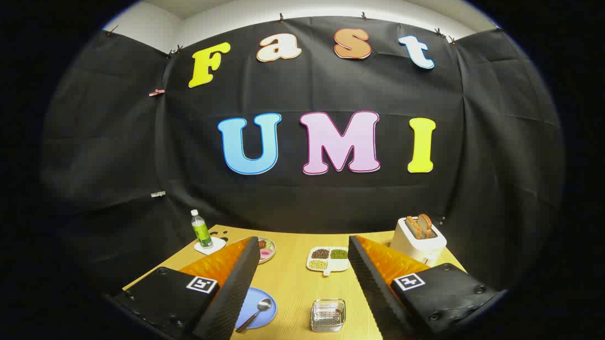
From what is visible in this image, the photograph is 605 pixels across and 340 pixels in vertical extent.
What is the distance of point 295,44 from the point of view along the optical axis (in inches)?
26.78

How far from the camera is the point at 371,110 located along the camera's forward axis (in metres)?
0.70

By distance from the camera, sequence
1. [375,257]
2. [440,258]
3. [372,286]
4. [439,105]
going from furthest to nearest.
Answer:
1. [439,105]
2. [440,258]
3. [375,257]
4. [372,286]

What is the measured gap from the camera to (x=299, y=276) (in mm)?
504

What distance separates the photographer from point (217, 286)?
2.59 inches

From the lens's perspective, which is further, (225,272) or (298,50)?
(298,50)

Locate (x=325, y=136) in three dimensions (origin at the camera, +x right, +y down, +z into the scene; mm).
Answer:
(96, -160, 738)

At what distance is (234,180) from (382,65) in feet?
3.17

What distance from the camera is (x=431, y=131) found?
0.68 m

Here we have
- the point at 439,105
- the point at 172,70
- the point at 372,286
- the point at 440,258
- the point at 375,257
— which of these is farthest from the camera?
the point at 172,70

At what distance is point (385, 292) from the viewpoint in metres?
0.06

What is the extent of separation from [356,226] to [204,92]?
1.07 m

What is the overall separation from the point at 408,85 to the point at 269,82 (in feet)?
2.14

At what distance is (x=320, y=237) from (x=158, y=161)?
1.02 metres

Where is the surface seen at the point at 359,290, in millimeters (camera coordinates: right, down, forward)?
(163, 401, 394)

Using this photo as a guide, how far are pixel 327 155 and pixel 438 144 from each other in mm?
552

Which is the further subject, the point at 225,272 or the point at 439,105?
the point at 439,105

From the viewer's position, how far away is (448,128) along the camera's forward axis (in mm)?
663

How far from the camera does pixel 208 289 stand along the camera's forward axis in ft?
0.19

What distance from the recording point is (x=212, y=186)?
858 mm

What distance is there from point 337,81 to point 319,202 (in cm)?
62.5

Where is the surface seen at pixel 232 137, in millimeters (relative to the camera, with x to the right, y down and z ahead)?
(-324, -175, 787)
